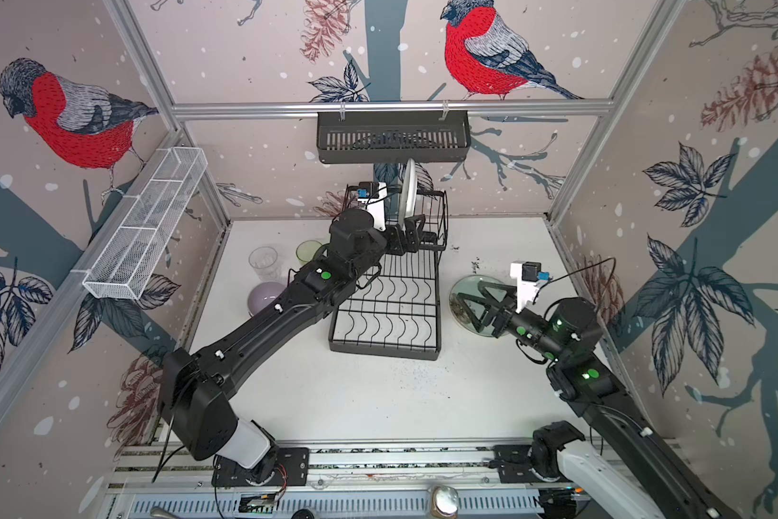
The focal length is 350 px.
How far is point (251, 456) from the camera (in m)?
0.609
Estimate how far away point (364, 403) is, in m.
0.840
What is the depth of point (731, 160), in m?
0.629
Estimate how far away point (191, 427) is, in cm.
41.1
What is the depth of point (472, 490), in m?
0.723
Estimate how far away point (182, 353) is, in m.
0.443
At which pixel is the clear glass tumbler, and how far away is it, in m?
(264, 261), 1.079 m
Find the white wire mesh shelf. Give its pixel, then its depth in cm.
(130, 256), 73.0 cm
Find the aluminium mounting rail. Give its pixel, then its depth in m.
(170, 465), 0.756 m
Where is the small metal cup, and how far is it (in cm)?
(443, 505), 61.8 cm
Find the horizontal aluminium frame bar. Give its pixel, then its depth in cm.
(319, 107), 96.3 cm
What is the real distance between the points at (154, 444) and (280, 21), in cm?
103.4
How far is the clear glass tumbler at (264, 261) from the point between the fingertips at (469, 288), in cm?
65.0
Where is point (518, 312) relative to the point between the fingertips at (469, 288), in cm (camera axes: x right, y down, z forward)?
6.9, 3.5, -7.5
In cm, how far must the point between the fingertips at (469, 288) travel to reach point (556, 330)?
18.6
